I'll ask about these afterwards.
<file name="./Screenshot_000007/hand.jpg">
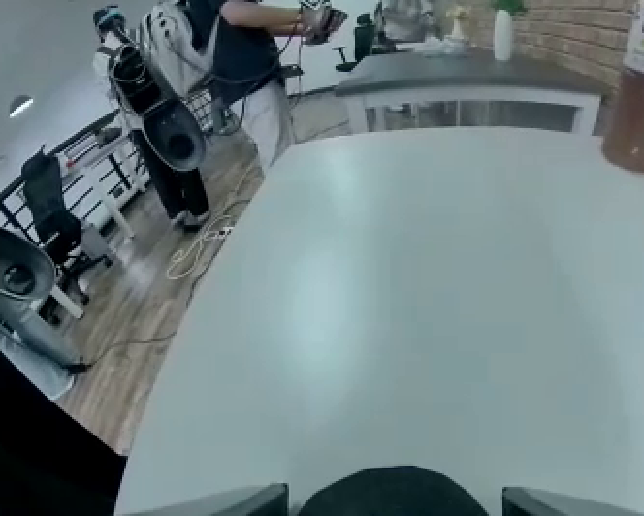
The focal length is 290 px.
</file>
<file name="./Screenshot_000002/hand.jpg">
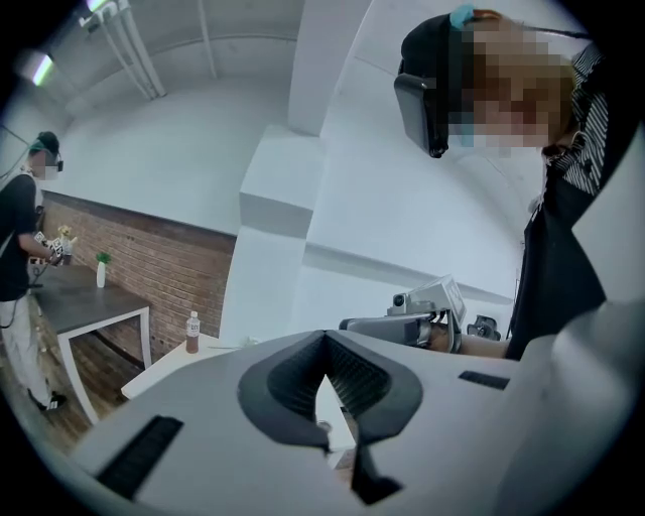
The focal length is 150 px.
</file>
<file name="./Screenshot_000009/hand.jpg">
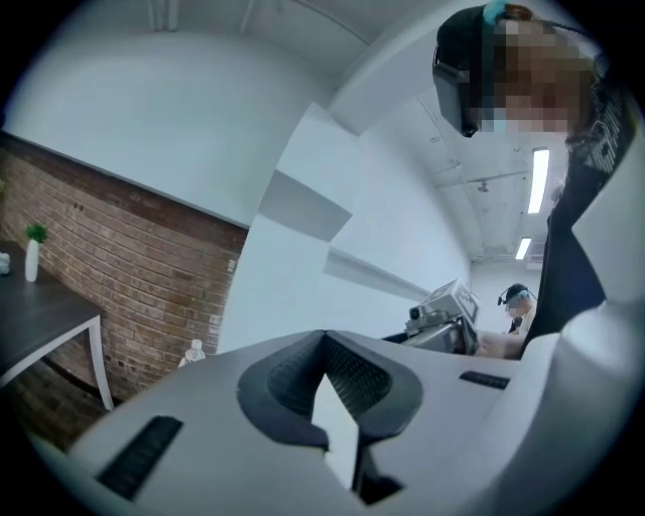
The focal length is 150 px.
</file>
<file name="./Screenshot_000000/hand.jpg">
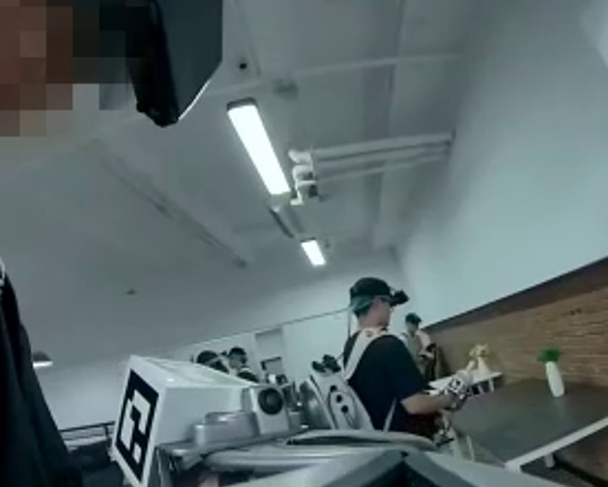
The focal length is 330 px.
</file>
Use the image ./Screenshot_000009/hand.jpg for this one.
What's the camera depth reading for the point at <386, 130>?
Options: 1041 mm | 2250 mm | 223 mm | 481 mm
1041 mm
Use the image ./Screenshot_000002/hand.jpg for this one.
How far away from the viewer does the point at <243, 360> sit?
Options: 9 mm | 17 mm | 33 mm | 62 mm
62 mm
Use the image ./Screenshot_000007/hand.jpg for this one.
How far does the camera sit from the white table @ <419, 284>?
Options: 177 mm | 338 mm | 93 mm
177 mm
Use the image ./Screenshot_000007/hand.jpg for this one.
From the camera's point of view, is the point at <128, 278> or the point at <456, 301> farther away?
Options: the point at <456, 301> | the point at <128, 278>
the point at <128, 278>
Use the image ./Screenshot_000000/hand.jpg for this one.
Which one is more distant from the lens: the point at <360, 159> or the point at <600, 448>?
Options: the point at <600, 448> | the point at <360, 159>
the point at <360, 159>
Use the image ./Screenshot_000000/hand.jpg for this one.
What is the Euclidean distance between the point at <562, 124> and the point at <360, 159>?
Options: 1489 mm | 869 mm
1489 mm
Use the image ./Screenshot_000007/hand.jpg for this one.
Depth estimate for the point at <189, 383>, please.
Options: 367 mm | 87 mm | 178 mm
178 mm
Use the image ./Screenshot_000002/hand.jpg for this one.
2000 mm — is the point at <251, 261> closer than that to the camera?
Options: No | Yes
Yes
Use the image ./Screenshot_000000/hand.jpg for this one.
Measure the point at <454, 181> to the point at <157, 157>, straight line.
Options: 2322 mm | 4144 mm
2322 mm
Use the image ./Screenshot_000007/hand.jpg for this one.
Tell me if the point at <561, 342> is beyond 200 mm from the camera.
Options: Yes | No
No
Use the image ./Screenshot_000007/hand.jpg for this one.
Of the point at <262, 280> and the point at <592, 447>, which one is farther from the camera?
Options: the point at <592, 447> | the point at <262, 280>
the point at <262, 280>
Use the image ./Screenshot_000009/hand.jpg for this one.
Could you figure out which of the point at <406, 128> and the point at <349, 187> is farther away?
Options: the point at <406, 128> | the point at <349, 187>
the point at <406, 128>
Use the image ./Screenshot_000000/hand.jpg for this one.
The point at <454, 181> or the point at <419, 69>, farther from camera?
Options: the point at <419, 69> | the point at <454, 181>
the point at <454, 181>
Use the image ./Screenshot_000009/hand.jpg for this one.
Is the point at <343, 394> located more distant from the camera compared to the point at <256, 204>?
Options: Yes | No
No
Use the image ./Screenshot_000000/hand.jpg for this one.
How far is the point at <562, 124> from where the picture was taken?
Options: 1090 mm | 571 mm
1090 mm
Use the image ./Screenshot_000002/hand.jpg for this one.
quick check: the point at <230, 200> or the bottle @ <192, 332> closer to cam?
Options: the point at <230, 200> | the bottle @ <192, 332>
the bottle @ <192, 332>
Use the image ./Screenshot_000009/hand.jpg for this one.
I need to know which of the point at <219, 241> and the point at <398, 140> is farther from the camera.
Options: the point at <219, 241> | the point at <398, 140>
the point at <398, 140>
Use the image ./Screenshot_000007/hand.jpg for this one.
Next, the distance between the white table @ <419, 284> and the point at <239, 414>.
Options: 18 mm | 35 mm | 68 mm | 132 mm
132 mm
